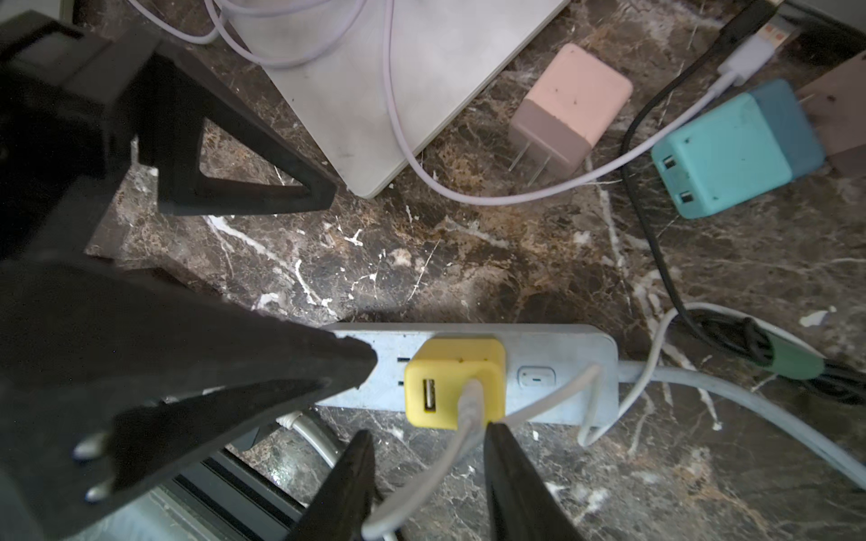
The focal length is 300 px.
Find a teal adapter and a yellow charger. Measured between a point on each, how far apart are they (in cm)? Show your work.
Teal adapter: at (741, 151), depth: about 13.2 cm
Yellow charger: at (449, 361), depth: about 12.1 cm
Difference in the image plane: about 15.3 cm
Depth difference = 13.2 - 12.1 = 1.1 cm
Total distance = sqrt(difference in the image plane^2 + depth difference^2) = sqrt(15.3^2 + 1.1^2) = 15.3 cm
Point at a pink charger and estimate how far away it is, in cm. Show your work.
Pixel: (573, 104)
Edge pixels: (527, 94), (595, 144)
Size in pixels = sqrt((595 - 527)^2 + (144 - 94)^2) = 84 px
Actual size: about 4.0 cm
Depth = focal length * actual size / size in pixels = 300 * 4.0 / 84 = 14.3 cm
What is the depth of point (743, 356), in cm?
14.3
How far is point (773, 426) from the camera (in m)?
0.16
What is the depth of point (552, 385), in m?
0.15
